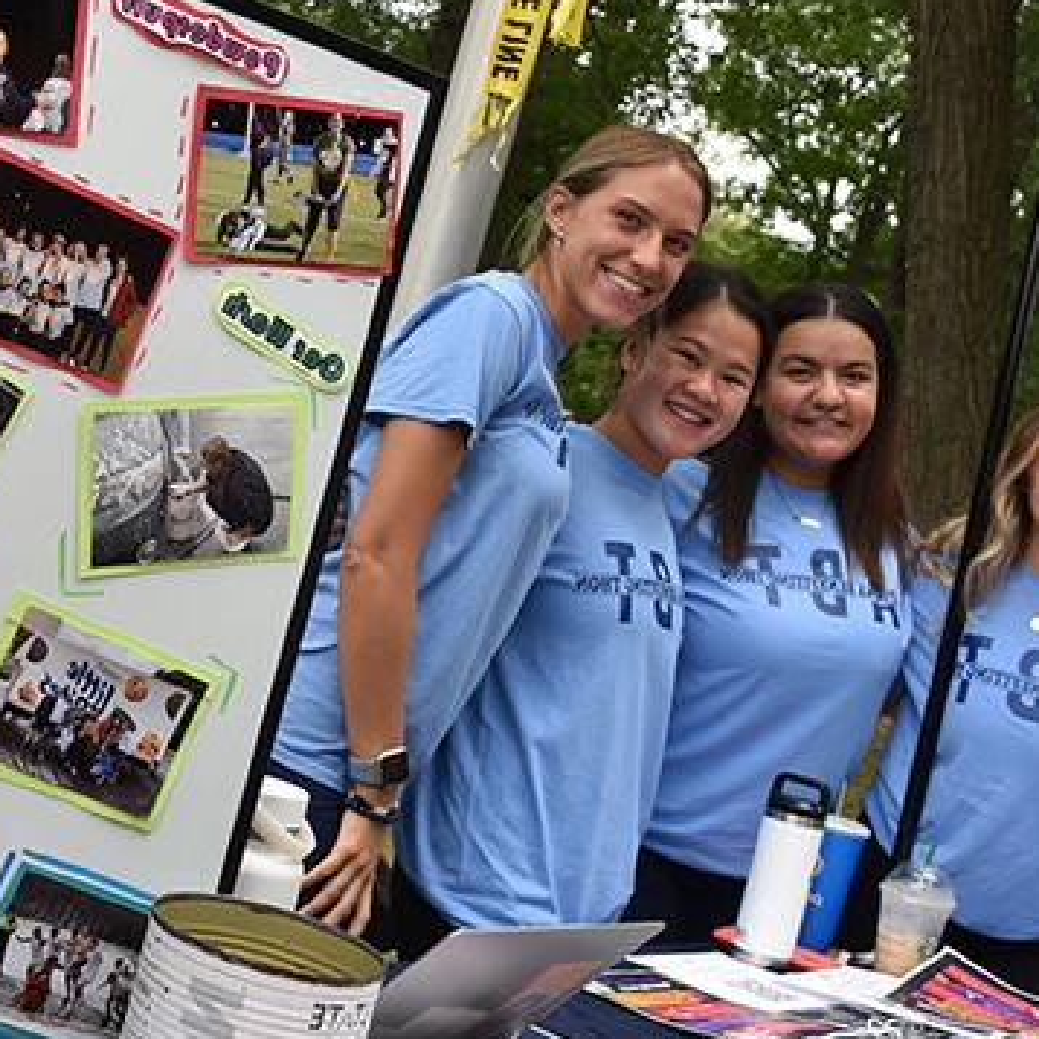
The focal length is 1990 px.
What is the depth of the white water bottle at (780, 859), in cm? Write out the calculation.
Opposite edges: (805, 776), (758, 964)
True span ≈ 25.1 cm
Apparent span = √((805 - 758)² + (964 - 776)²) = 194 px
Depth = focal length · true span / apparent span = 1990 · 25.1 / 194 = 257.5 cm
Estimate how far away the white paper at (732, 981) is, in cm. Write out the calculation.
Opposite edges: (648, 954), (827, 1009)
True span ≈ 22.9 cm
Apparent span = √((827 - 648)² + (1009 - 954)²) = 187 px
Depth = focal length · true span / apparent span = 1990 · 22.9 / 187 = 243.7 cm
